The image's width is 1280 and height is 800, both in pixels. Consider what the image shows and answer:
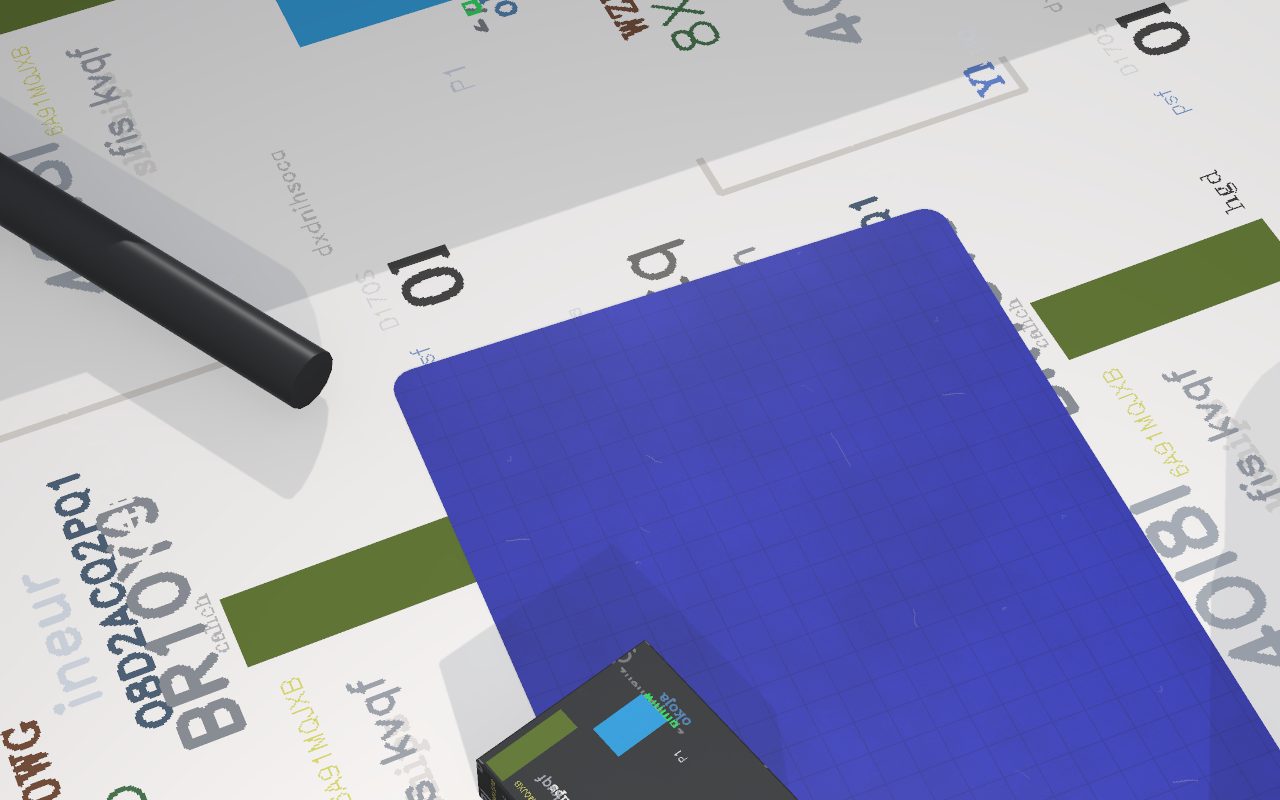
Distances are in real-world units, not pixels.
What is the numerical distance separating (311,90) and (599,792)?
36.4 cm

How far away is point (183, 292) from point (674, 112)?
0.22m

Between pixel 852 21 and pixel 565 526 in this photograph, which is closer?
pixel 565 526

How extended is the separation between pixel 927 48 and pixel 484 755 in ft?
1.30

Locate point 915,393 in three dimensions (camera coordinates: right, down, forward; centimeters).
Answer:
(10.6, -0.2, 97.2)

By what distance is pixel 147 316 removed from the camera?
97.8cm

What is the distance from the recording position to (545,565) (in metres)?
0.92

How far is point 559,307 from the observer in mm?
994

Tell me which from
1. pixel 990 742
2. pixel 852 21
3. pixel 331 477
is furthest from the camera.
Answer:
pixel 852 21

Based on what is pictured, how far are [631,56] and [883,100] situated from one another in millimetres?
109

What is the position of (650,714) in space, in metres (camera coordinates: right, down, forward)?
(0.004, 0.107, 0.856)

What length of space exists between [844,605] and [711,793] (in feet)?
0.35

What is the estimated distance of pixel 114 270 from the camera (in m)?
0.97

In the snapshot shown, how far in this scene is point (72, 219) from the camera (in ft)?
3.23

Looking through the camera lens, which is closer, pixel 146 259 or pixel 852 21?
pixel 146 259

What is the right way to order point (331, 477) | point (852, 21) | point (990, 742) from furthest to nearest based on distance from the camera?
point (852, 21) > point (331, 477) > point (990, 742)

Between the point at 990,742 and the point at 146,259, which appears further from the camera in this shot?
the point at 146,259

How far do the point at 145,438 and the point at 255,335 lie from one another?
0.188ft

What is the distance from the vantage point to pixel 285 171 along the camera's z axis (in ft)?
3.39

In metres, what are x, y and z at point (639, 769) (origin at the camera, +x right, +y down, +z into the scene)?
(0.000, 0.123, 0.844)

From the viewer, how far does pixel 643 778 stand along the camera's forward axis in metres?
0.84

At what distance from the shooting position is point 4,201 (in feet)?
3.26

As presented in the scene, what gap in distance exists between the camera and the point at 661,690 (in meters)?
0.86
